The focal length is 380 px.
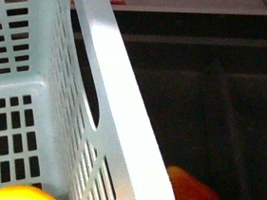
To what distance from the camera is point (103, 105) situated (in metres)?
0.20

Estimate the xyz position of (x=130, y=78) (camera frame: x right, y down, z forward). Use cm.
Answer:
(-0.2, -1.2, 20.5)

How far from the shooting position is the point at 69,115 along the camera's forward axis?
0.30m

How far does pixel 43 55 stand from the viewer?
384 mm

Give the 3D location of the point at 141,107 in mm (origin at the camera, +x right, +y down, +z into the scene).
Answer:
(4, 4, 196)

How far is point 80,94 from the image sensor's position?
0.26m

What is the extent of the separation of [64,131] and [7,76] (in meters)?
0.12

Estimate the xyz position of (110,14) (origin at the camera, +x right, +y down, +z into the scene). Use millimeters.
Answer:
(-14, -53, 229)

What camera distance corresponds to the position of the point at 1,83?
1.320 ft

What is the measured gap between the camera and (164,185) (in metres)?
0.17

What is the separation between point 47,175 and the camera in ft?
1.14

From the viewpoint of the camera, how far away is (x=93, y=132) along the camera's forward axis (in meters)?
0.23

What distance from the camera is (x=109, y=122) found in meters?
0.19
